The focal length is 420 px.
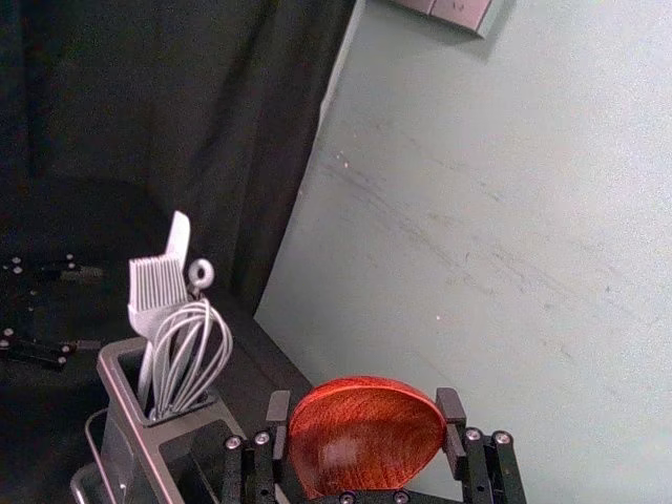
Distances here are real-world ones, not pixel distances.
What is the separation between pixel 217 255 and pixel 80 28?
0.501 metres

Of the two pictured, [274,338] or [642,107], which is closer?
[642,107]

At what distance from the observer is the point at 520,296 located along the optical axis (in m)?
0.644

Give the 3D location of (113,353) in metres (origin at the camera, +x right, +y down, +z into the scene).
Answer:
(-0.153, 0.069, 0.283)

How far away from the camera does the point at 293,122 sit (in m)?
0.821

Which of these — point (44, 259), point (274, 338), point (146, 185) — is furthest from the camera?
point (274, 338)

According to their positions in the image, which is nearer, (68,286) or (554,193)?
(68,286)

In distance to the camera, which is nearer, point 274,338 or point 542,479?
point 542,479

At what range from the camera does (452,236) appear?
705 millimetres

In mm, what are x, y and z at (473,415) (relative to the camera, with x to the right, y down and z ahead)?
(242, 286, 725)

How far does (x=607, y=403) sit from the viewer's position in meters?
0.586

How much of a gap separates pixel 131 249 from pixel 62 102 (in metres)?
0.268

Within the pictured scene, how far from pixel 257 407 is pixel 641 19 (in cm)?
66.4

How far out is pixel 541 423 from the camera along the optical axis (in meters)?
0.649

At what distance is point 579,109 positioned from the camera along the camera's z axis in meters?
0.559

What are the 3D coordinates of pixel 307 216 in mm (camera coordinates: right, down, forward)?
(-63, -81, 922)

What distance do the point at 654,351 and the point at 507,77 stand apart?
0.432 metres

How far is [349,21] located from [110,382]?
734 millimetres

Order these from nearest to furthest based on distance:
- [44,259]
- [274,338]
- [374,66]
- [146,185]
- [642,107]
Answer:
[642,107] < [44,259] < [374,66] < [146,185] < [274,338]

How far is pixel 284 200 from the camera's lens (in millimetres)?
885

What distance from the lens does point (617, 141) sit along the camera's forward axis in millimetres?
536

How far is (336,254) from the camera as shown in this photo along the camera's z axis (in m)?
0.882

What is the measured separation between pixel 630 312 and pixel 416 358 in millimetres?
359
